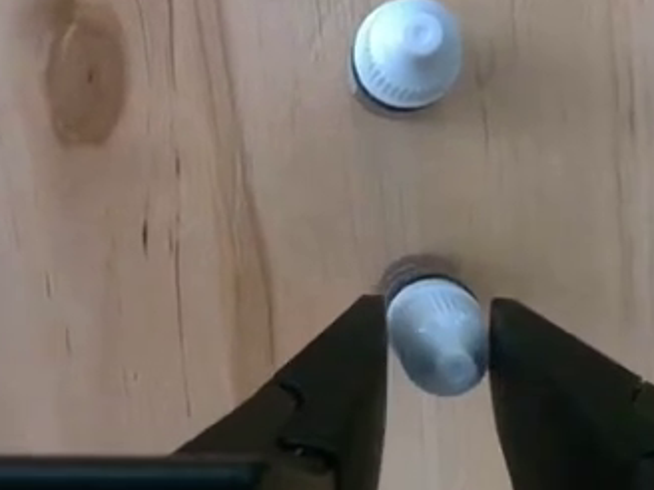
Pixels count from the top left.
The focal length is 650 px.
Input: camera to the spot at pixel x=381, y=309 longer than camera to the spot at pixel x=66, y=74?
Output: No.
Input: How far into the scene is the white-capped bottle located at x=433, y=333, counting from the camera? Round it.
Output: The distance from the camera to the white-capped bottle located at x=433, y=333 is 10 centimeters.
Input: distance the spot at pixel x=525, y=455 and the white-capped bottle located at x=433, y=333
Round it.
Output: The spot at pixel x=525, y=455 and the white-capped bottle located at x=433, y=333 sit about 2 centimeters from each other.
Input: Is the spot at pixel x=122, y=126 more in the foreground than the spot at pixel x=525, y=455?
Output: No.
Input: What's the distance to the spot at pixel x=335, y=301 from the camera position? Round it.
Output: In camera coordinates, the spot at pixel x=335, y=301 has a depth of 15 centimeters.
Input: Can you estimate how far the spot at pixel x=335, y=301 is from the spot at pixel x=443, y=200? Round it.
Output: From the spot at pixel x=443, y=200 to the spot at pixel x=335, y=301 it is 3 centimeters.
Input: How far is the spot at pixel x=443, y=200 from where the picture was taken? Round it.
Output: The camera sees the spot at pixel x=443, y=200 at a depth of 14 centimeters.
